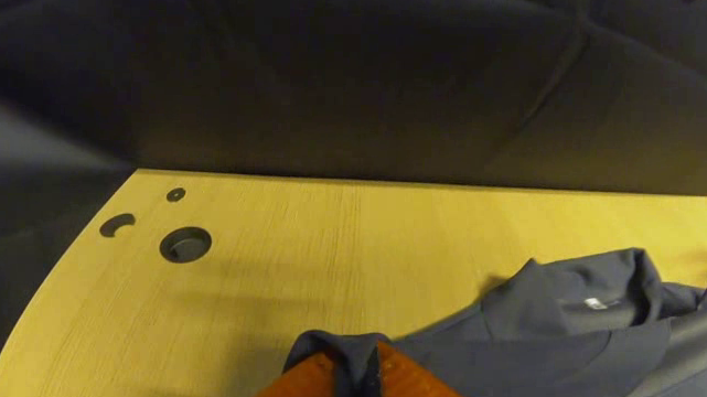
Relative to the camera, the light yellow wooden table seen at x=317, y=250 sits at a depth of 12.1 inches.
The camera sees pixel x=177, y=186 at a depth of 14.6 inches.
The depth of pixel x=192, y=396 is 7.2 inches.
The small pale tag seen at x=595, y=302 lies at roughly 9.8 inches from the camera.
